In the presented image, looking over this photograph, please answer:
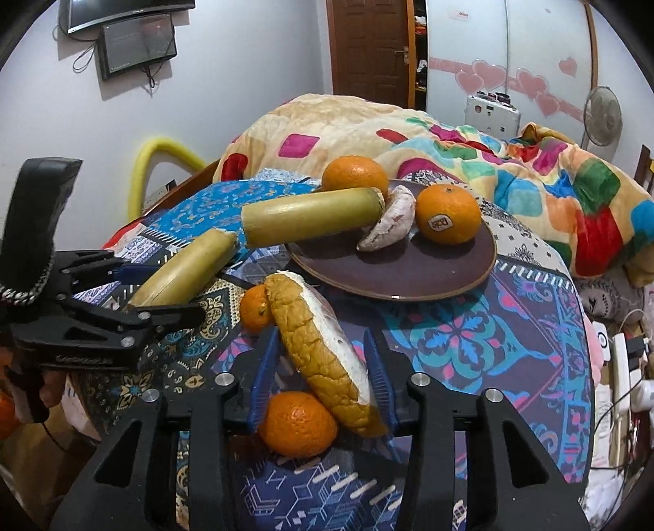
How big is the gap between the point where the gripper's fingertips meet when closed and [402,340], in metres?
0.056

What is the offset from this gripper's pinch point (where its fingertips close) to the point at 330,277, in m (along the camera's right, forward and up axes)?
(0.006, 0.040, 0.033)

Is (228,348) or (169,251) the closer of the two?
(228,348)

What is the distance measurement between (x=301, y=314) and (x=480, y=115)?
1.716m

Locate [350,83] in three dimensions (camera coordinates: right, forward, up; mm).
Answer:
(325, 2105, 1961)

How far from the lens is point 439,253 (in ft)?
0.653

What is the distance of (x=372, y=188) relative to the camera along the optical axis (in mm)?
199

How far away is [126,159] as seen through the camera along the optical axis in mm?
843

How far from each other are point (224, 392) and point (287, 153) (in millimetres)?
576

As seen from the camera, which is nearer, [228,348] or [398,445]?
[398,445]

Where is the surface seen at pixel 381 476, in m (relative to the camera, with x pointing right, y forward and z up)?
(0.030, 0.090, -0.100)

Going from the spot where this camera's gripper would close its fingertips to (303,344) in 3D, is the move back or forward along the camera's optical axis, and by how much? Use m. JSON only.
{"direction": "back", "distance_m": 0.023}

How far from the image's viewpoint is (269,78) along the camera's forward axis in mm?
1504

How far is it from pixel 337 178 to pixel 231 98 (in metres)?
1.584

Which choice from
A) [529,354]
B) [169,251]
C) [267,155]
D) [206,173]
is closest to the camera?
[529,354]

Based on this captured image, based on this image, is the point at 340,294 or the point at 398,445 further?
the point at 340,294

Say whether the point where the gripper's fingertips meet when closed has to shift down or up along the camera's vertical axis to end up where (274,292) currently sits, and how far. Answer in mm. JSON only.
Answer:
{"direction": "up", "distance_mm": 25}

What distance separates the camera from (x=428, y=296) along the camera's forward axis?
14.5 centimetres

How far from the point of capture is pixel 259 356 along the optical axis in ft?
0.297

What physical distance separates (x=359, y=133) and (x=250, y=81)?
1.424 m

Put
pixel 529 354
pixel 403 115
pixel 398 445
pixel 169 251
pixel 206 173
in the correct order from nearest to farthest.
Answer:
pixel 398 445, pixel 529 354, pixel 169 251, pixel 206 173, pixel 403 115

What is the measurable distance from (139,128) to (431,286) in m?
1.346

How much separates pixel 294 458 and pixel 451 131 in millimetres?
989

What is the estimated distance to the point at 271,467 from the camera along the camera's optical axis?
0.097m

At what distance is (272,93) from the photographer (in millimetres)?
1599

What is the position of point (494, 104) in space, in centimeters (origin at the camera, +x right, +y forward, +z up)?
(106.2, 100.1, 101.4)

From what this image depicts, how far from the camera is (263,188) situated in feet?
1.057
